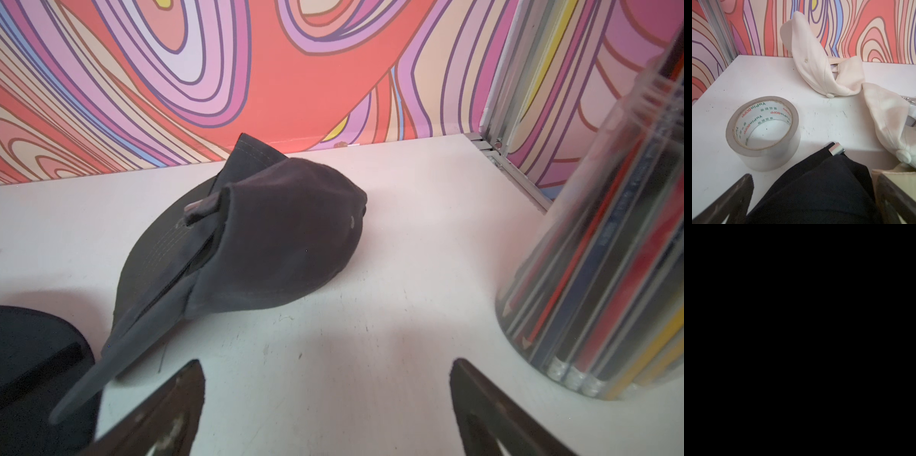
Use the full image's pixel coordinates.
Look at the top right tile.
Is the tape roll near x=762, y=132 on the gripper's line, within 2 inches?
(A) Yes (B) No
(B) No
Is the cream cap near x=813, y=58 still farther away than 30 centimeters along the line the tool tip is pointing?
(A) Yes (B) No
(B) No
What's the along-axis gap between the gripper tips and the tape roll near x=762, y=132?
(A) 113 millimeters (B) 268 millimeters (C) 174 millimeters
(A) 113 millimeters
